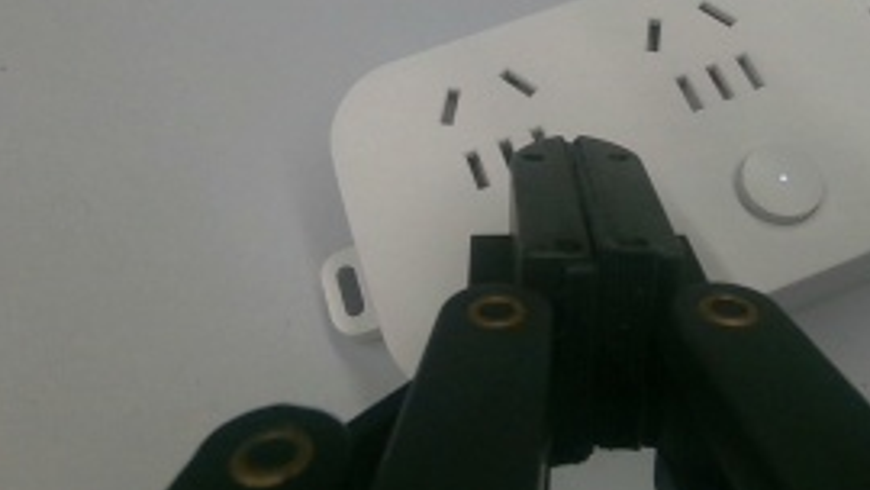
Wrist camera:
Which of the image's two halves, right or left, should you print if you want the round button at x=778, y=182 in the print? right
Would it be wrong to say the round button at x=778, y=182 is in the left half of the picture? yes
